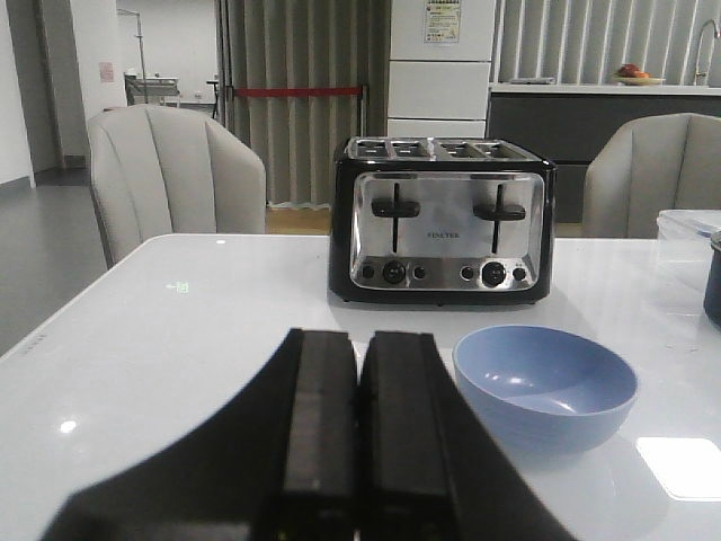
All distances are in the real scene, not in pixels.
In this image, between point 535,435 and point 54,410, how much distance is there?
0.37 meters

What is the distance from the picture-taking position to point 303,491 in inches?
2.80

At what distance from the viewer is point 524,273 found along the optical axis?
2.106ft

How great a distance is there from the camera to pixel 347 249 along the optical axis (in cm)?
63.3

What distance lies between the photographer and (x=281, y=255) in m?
0.84

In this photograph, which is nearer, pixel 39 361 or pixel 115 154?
pixel 39 361

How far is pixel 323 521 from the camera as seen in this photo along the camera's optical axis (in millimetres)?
70

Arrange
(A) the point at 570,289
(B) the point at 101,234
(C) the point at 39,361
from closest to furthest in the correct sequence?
1. (C) the point at 39,361
2. (A) the point at 570,289
3. (B) the point at 101,234

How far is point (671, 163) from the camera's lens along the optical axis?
172.9cm

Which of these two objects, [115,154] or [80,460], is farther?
[115,154]

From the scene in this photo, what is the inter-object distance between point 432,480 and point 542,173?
0.59 metres

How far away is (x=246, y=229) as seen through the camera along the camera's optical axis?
1607 millimetres

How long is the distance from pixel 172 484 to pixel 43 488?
38.1cm

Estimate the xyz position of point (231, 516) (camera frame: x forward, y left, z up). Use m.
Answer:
(0.060, 0.014, -0.029)

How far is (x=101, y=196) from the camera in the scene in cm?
132.6

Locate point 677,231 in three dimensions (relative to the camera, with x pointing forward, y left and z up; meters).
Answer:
(0.767, -0.435, 0.019)

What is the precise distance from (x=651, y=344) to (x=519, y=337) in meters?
0.19

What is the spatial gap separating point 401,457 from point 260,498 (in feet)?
0.07

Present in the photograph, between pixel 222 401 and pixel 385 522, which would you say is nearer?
pixel 385 522

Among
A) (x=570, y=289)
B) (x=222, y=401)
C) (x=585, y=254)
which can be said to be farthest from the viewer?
(x=585, y=254)

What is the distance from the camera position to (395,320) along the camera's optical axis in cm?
62.2

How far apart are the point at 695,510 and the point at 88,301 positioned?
627 mm

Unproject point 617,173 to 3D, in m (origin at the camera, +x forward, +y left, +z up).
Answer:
(1.723, -0.794, 0.225)
